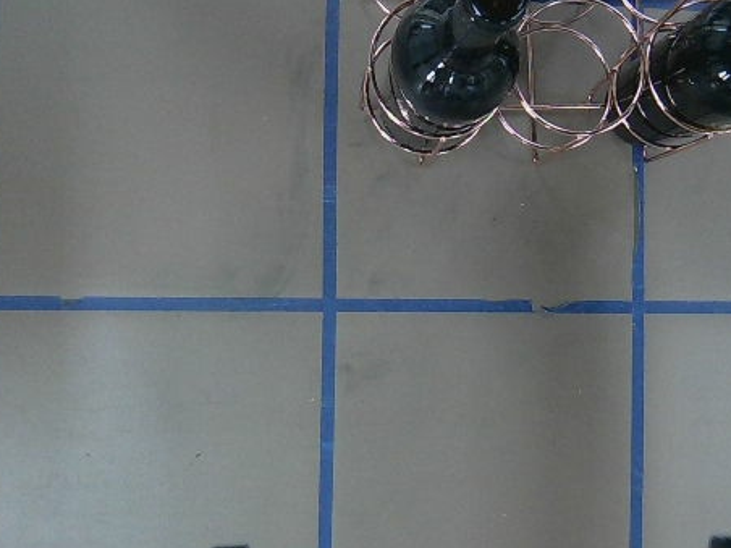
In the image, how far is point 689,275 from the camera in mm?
563

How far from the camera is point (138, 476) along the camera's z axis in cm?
54.8

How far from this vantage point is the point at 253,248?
0.553 meters

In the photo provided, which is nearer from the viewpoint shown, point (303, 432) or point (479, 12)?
point (479, 12)

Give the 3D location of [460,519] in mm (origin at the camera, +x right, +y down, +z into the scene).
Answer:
(71, 184, 554)

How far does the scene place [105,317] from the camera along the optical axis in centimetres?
54.9

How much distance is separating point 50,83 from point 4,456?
0.266 metres

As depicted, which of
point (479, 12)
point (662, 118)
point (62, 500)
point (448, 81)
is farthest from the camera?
point (62, 500)

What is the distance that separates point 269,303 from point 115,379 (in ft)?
0.395

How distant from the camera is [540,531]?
55.6 centimetres

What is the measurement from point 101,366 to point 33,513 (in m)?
0.113

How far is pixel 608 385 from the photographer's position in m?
0.559

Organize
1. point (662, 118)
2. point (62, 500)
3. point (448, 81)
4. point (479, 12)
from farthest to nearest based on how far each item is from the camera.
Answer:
1. point (62, 500)
2. point (662, 118)
3. point (448, 81)
4. point (479, 12)

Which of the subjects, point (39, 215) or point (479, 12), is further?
point (39, 215)

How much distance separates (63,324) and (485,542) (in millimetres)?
345

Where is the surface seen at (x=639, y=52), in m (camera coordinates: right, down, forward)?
(0.172, -0.140, 0.459)

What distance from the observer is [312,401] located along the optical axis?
552mm

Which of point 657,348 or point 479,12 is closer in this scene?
point 479,12

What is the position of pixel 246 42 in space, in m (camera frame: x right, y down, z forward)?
(-0.086, -0.169, 0.555)

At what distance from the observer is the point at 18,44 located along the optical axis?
0.550 metres

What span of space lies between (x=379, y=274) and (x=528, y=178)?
13.4cm

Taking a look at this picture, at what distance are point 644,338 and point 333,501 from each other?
0.870ft

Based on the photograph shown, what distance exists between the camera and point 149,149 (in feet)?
1.810
